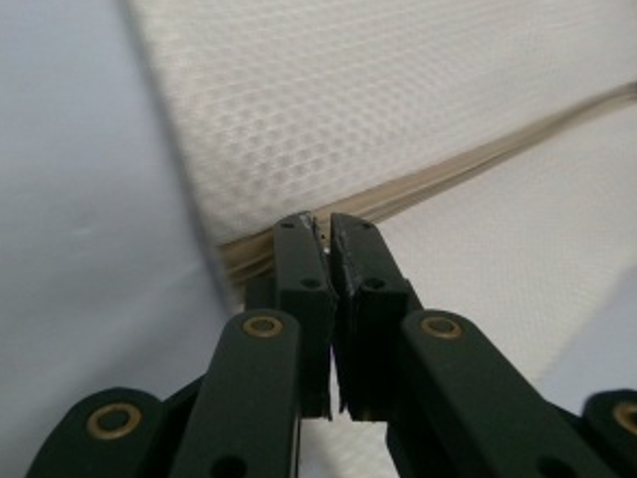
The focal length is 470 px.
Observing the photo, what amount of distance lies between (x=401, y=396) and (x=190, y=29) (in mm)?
94

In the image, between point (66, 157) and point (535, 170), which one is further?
point (535, 170)

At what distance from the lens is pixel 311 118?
136 mm

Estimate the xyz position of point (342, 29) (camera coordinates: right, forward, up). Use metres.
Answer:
(0.007, 0.144, 0.063)

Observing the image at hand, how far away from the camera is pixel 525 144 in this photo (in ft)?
0.684

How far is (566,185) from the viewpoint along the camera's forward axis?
22.8 centimetres

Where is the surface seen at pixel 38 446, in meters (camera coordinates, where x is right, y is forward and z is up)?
(-0.058, 0.092, -0.043)

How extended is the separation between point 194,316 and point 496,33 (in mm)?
162

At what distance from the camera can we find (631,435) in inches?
2.31

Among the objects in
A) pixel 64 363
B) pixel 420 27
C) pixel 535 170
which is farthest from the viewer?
pixel 535 170

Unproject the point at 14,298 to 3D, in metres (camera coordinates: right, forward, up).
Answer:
(-0.061, 0.089, -0.012)

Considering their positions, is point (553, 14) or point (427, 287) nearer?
point (427, 287)

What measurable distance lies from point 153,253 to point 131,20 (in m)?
0.053

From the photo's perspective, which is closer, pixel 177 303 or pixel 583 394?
pixel 177 303

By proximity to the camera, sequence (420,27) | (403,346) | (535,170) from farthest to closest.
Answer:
(535,170) > (420,27) > (403,346)

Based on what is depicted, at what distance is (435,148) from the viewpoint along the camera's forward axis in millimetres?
171

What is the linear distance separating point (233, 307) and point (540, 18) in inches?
7.37

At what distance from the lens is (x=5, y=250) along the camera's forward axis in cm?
8.8

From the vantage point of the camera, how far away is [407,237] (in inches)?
6.13

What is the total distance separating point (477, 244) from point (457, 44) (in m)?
0.074

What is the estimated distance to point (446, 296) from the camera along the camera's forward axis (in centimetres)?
17.3

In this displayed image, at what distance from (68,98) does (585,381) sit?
0.262 meters

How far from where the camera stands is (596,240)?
245 mm
